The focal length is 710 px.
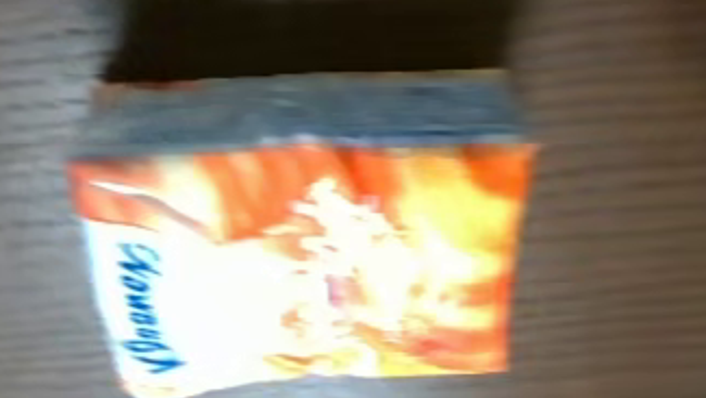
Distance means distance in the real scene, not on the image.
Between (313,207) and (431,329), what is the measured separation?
3.1 centimetres

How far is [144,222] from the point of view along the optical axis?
0.11 metres

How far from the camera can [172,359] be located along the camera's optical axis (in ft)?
0.39

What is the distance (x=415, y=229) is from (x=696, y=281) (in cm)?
8.6

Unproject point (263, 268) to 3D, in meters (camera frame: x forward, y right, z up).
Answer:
(0.110, -0.014, -0.011)

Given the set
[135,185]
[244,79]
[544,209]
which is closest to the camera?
[135,185]

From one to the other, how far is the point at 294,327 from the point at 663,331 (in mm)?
98

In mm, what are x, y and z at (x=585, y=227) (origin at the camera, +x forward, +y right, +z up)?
(150, 49, -6)

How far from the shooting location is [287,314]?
0.377ft

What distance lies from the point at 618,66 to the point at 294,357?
7.8cm

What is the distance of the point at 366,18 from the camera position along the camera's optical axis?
123mm

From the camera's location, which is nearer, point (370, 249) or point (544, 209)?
point (370, 249)

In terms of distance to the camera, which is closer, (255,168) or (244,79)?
(255,168)

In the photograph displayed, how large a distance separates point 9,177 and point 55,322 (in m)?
0.04

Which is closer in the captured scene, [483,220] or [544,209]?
[483,220]

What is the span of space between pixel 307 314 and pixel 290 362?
0.035 ft

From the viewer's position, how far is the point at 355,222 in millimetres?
108

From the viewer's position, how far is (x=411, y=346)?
120 mm

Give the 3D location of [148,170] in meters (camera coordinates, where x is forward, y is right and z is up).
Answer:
(0.102, -0.030, 0.004)

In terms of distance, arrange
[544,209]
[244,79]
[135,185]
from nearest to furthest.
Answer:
[135,185] → [244,79] → [544,209]

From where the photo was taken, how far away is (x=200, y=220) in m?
0.11

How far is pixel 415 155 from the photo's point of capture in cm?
10.4

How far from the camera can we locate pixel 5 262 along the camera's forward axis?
14.3cm
